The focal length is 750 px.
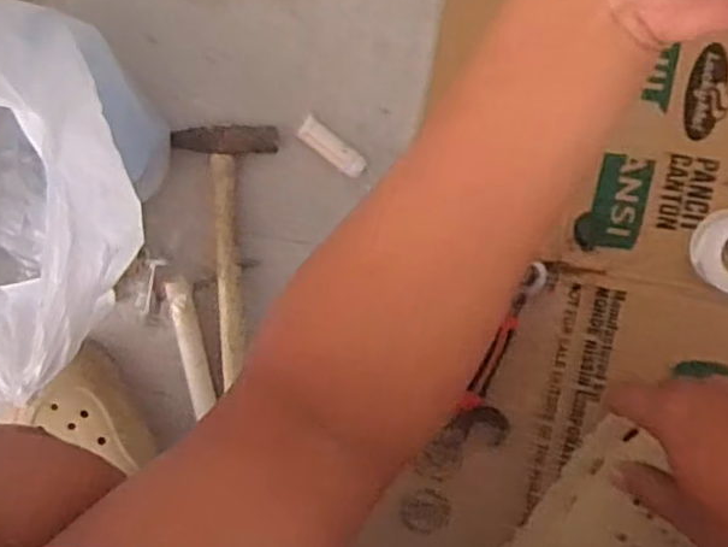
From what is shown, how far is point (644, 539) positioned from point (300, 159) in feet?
1.32

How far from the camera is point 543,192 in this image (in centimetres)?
32.3

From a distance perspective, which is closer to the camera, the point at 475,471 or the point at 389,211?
the point at 389,211

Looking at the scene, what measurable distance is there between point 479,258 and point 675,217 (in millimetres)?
395

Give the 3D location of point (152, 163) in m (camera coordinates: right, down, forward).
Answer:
(-0.170, -0.088, 0.574)

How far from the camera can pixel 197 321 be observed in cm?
63.0

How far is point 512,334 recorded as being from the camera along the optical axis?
0.67 metres

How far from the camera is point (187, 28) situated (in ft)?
1.89

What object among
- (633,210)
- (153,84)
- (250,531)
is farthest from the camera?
(633,210)

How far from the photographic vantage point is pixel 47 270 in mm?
382

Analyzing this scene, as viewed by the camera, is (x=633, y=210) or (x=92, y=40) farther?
(x=633, y=210)

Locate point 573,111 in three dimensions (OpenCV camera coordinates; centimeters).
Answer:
(8.2, -6.7, 30.6)

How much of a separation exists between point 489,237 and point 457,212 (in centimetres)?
1.8

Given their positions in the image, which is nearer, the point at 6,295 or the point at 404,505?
the point at 6,295

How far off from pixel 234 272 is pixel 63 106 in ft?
0.79

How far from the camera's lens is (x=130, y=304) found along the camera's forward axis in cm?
61.2

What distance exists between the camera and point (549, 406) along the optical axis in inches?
27.56

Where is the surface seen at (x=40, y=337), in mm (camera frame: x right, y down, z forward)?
(-174, 33, 394)

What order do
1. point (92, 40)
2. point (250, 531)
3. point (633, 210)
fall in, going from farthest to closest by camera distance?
point (633, 210), point (92, 40), point (250, 531)

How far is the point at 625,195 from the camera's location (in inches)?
25.63

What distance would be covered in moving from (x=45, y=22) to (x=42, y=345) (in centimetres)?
22.7

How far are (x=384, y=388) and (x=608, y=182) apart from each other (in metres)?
0.38

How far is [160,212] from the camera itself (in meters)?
0.61
